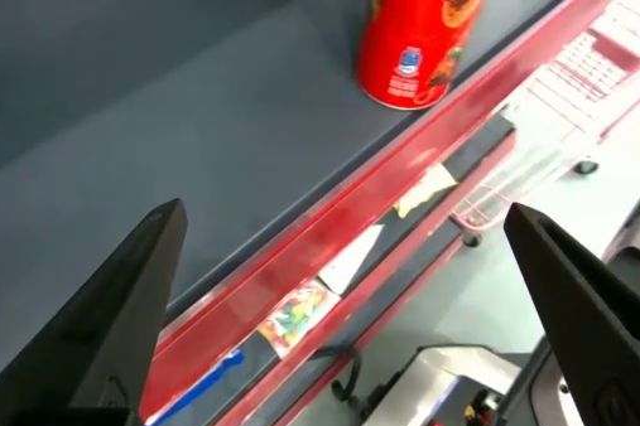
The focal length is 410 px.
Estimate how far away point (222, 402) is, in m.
0.561
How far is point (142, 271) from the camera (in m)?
0.096
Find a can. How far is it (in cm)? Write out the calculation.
Position in the image: (417, 30)
Opposite edges: (364, 34), (458, 60)
Span in the image = √((458 - 364)² + (60 - 34)²) = 98 px
Physical span ≈ 6.1 cm
Distance from the camera = focal length · physical span / span in the image = 410 · 6.1 / 98 = 25.5 cm
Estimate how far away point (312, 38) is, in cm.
30.5
